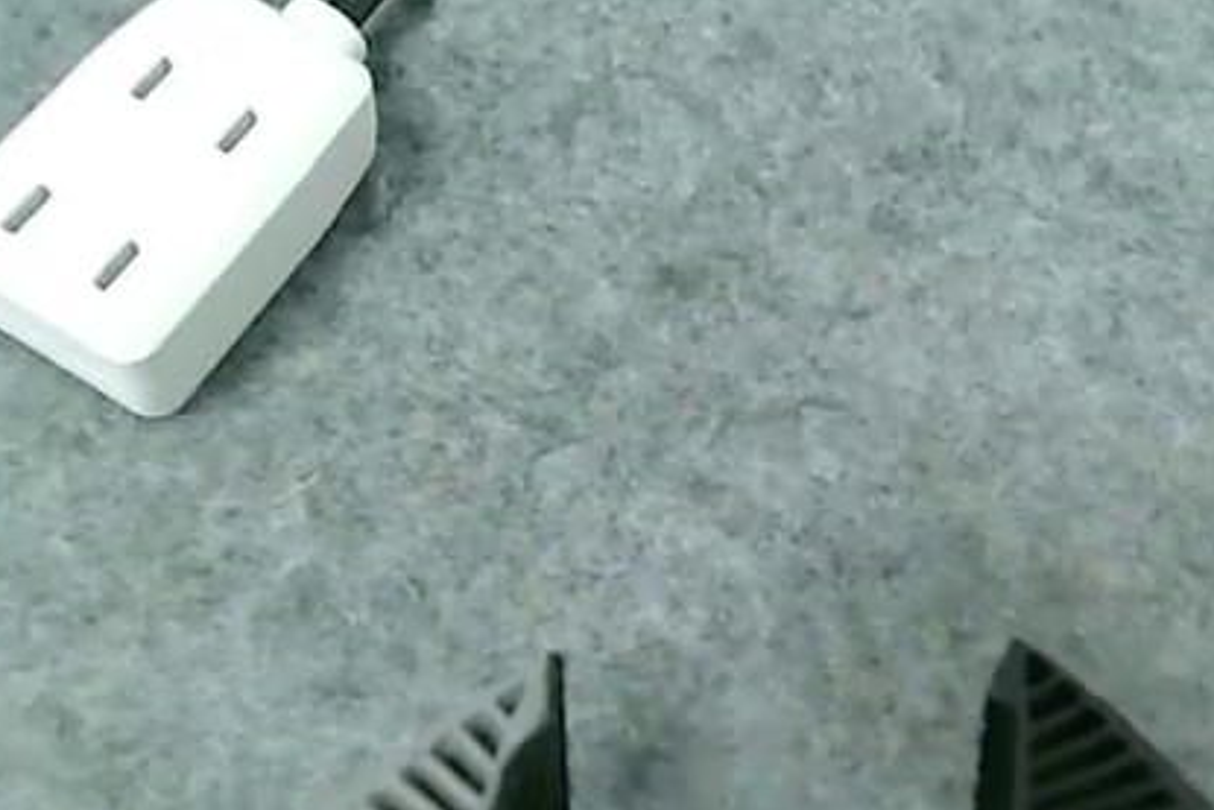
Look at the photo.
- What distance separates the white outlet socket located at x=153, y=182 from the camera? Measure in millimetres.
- Approximately 139 millimetres.
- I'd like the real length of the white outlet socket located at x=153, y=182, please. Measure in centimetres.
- That's around 5.1 centimetres.
